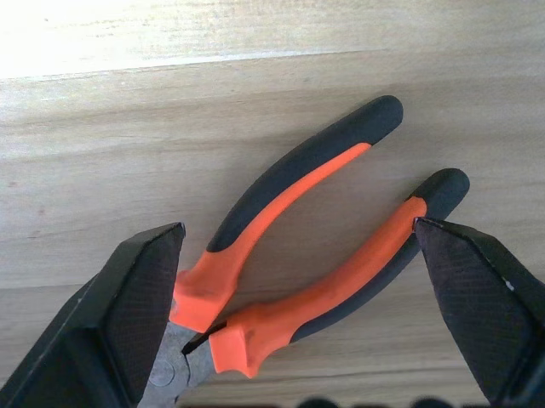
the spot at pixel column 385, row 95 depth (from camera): 11.9 centimetres
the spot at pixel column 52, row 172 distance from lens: 12.6 centimetres
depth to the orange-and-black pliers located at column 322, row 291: 12.9 centimetres
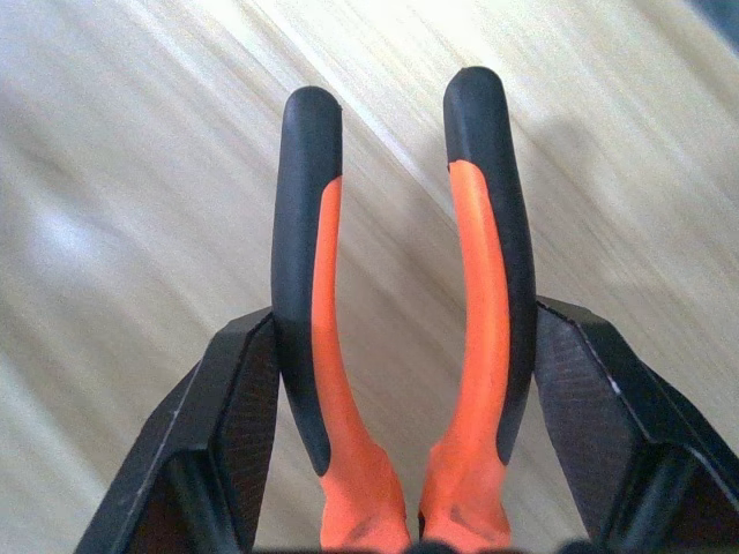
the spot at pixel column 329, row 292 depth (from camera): 8.8 centimetres
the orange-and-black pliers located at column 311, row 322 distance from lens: 8.6 centimetres
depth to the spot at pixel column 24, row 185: 14.0 centimetres
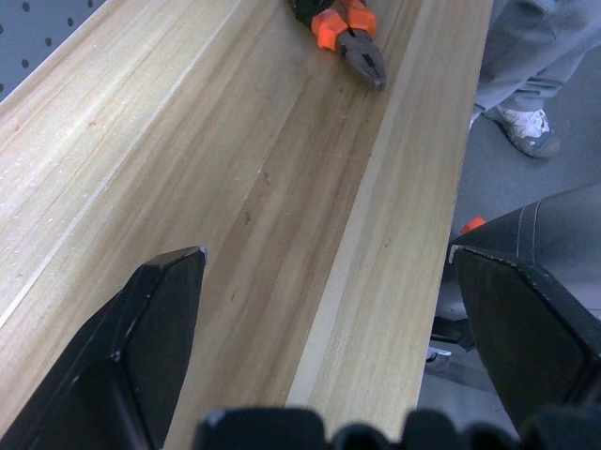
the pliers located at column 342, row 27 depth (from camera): 25.2 centimetres
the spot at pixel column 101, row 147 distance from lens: 21.9 centimetres
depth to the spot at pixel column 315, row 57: 25.9 centimetres
